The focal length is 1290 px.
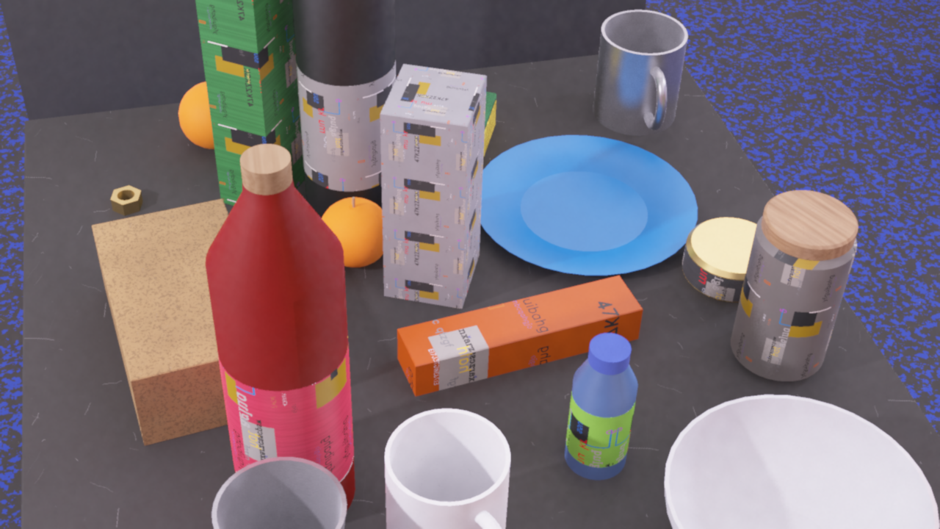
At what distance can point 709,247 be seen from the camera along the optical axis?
3.769ft

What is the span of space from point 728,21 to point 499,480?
239.6 centimetres

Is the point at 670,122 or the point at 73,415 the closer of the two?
the point at 73,415

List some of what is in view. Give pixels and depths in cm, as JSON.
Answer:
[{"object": "box", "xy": [515, 334], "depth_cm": 105.7}, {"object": "jar", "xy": [794, 285], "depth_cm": 99.9}]

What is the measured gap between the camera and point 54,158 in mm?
1279

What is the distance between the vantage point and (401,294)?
3.719 feet

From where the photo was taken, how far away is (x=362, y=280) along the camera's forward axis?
1.155 meters

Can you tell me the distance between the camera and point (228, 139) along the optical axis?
1.176m

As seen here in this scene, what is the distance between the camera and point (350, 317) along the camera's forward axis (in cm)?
111.9

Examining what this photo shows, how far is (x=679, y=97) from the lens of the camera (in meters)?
1.391

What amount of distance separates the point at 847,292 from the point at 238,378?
1.724 meters

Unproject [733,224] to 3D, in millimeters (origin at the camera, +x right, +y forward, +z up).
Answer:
(240, 1174, 37)

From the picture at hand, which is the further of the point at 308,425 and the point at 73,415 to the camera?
the point at 73,415

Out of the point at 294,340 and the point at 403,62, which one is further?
the point at 403,62

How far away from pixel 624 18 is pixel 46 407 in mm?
692

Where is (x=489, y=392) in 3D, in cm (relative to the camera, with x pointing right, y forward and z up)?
(1.6, 105.6, -10.5)

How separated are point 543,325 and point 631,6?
623 mm

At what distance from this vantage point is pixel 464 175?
1.033m
